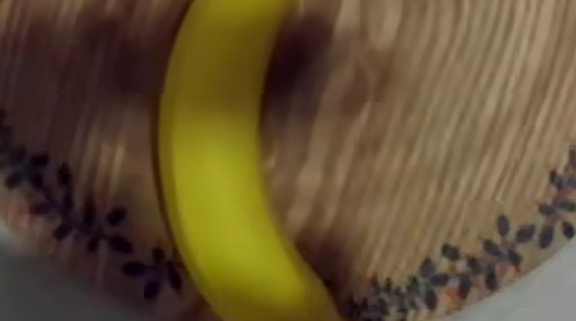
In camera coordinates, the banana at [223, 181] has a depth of 0.210 meters.
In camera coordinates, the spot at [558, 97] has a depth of 0.237 meters.
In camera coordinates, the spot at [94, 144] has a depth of 0.230 meters.
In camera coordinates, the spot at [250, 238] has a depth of 0.212 meters.
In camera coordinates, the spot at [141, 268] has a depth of 0.238 meters.
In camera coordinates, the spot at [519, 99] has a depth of 0.238 meters.
